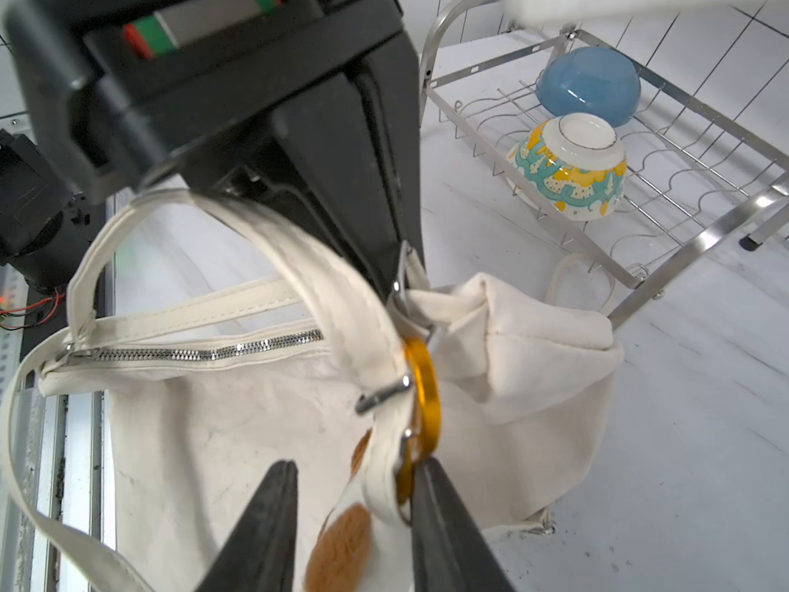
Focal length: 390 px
How far away is the strap at (342, 294) from the hand's fingertips (cm)? Leave out the unit. -> 4.2
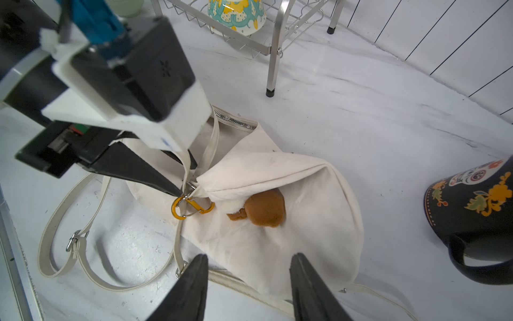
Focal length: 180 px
How far away is the cream fabric bag at (277, 180) from the hand's fingertips (cm)? Leave out the unit. -> 9.3
